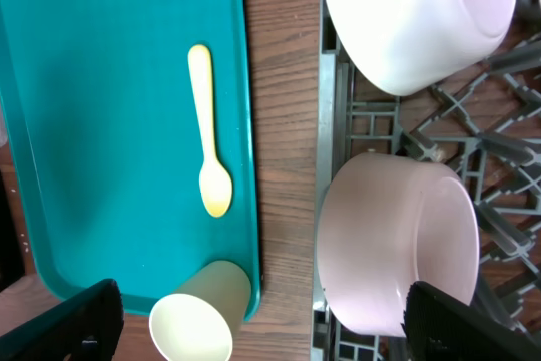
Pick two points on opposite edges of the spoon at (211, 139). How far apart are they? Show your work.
Real span ≈ 15.9 cm
Edges: (203, 45), (218, 216)
Span in pixels = sqrt((218 - 203)^2 + (216 - 45)^2) = 172 px
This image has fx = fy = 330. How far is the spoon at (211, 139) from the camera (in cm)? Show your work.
Distance = focal length * real span / span in pixels = 330 * 15.9 / 172 = 30.5 cm
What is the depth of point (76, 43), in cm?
33.6
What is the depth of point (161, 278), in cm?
37.4
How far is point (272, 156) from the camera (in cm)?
30.5
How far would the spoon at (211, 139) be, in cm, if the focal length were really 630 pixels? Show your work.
Distance = focal length * real span / span in pixels = 630 * 15.9 / 172 = 58.2 cm
